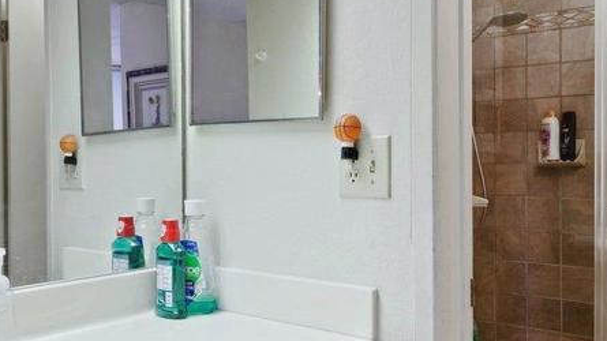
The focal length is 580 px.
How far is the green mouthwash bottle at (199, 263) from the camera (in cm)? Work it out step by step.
Edge pixels: (196, 199), (204, 315)
True size ≈ 27.5 cm
Size in the image = sqrt((204 - 196)^2 + (315 - 199)^2) = 116 px
Depth = focal length * true size / size in the image = 580 * 27.5 / 116 = 137.5 cm
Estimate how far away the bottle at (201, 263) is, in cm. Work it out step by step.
Edge pixels: (197, 199), (204, 314)
True size ≈ 27.4 cm
Size in the image = sqrt((204 - 197)^2 + (314 - 199)^2) = 115 px
Depth = focal length * true size / size in the image = 580 * 27.4 / 115 = 138.2 cm
